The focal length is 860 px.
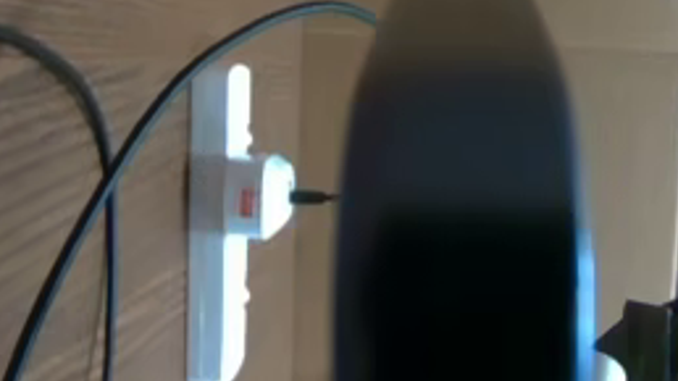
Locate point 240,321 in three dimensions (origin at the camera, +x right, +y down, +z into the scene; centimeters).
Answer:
(-6.4, 8.7, 60.3)

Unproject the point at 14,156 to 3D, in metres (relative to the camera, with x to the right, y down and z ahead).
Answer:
(-0.118, -0.014, 0.334)

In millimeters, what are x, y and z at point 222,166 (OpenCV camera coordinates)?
(-70, -16, 548)

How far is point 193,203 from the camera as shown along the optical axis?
1.821 feet

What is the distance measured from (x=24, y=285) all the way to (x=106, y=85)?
108mm

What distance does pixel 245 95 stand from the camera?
57.7cm

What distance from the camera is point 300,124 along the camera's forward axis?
0.945 metres

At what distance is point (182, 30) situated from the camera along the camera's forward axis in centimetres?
52.1

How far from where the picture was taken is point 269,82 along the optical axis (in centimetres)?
78.7

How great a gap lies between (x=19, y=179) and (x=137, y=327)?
0.530 ft

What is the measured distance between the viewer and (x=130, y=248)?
0.464m

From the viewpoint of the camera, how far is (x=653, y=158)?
0.928m

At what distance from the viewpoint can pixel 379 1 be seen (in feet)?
3.057

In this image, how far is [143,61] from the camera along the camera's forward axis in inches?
18.09
